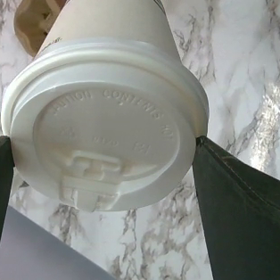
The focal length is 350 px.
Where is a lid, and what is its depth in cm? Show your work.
Pixel: (103, 138)
Edge pixels: (3, 127), (206, 122)
Size in pixels = √((206 − 3)² + (127 − 122)²) = 203 px
Real size ≈ 8.1 cm
Distance from the camera = focal length × real size / size in pixels = 350 × 8.1 / 203 = 14.0 cm
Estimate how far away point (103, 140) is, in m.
0.140
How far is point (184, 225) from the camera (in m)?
0.514
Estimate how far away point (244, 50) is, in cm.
45.3
